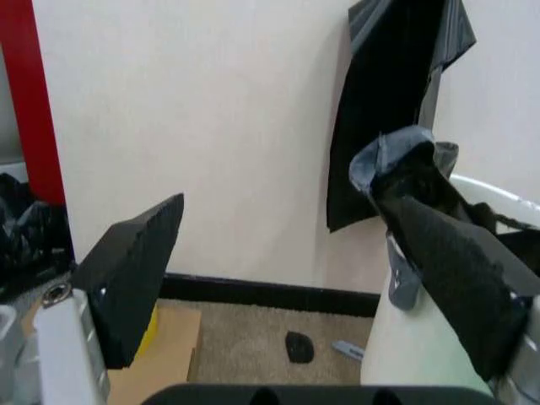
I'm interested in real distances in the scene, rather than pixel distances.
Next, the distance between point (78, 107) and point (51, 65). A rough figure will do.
59 mm.
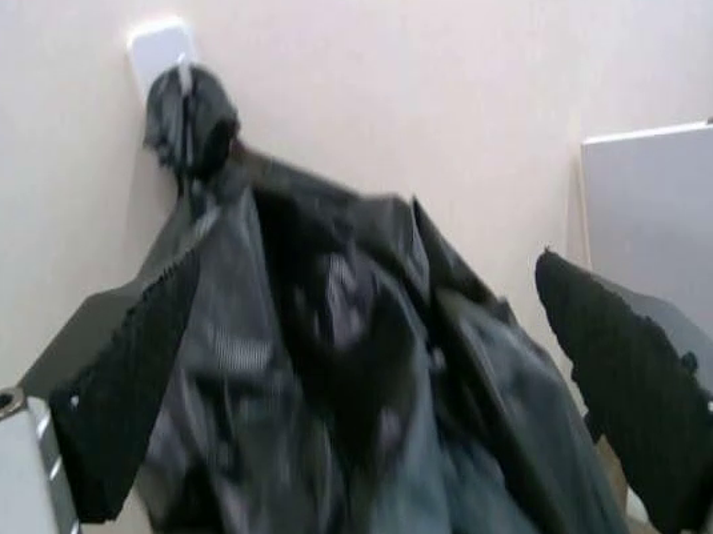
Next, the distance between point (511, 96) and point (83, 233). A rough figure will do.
547 mm.
